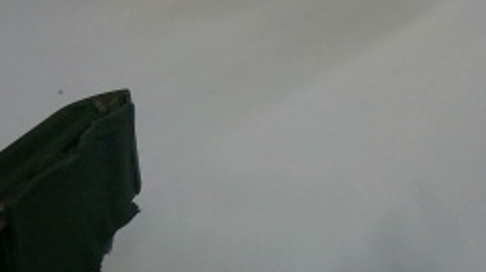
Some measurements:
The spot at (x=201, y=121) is 0.000 metres above the table.
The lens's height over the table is 0.139 metres.
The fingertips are 0.066 metres off the table.
